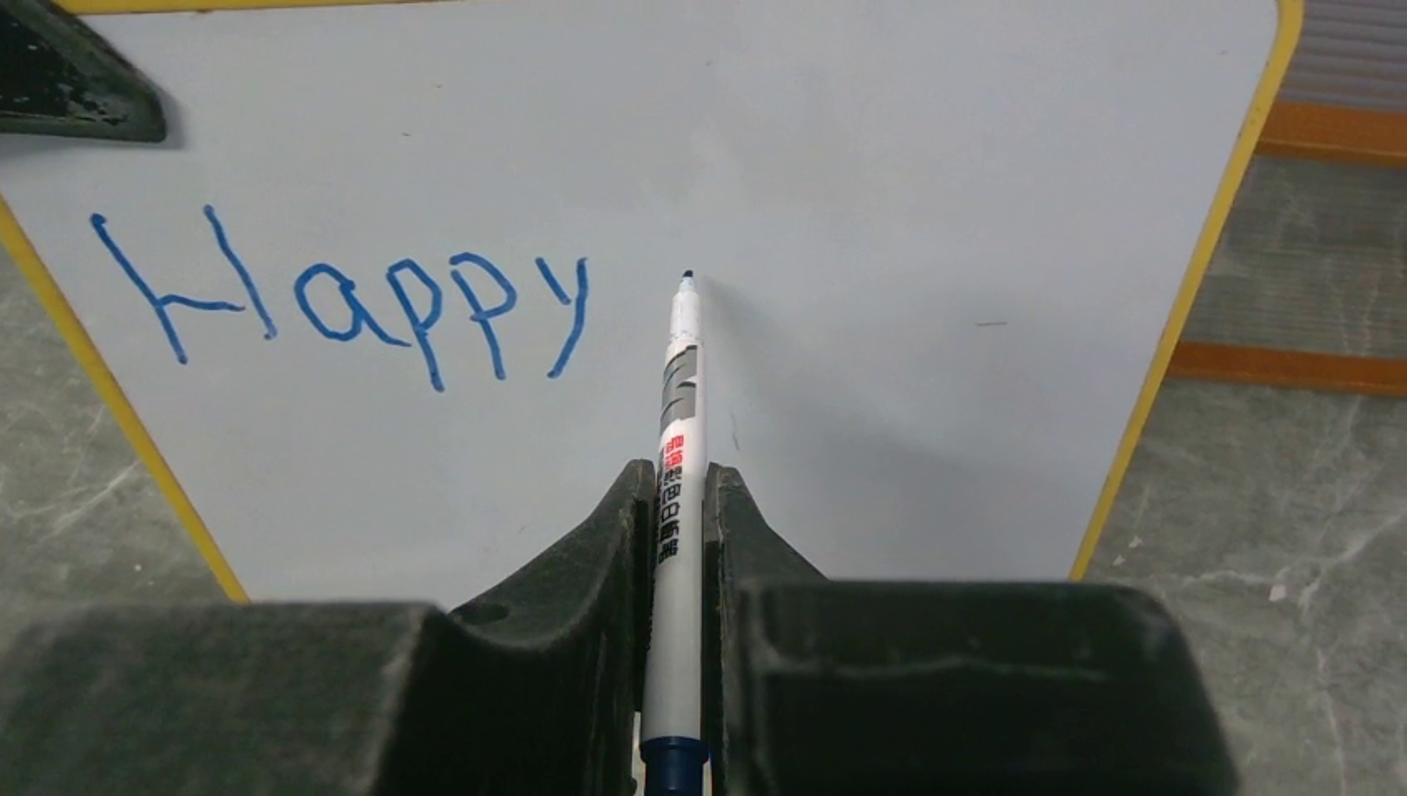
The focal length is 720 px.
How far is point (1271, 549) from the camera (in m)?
0.384
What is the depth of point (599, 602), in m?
0.082
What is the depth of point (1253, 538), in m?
0.385
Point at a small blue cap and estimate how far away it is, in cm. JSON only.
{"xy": [676, 755], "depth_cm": 9.3}
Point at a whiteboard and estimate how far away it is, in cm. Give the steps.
Position in the image: (925, 173)
Endpoints: (73, 312), (1181, 283)
Size in the image = sqrt((1181 - 73)^2 + (312 - 283)^2) = 1108 px
Real size ≈ 34.1 cm
Depth = focal length * real size / size in the image = 720 * 34.1 / 1108 = 22.2 cm
